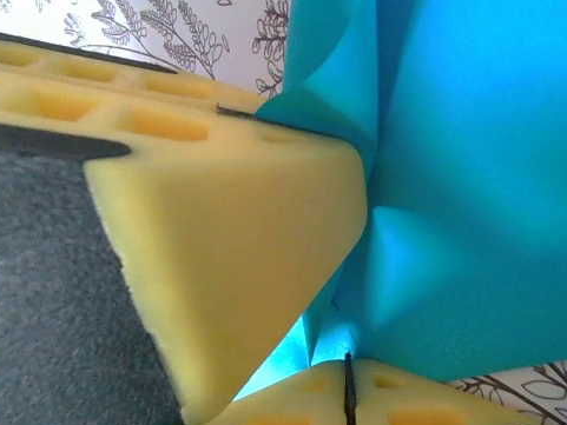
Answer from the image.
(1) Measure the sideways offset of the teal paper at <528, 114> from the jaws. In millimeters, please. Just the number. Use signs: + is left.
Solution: -21
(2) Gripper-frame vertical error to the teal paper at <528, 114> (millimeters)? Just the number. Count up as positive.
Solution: 58
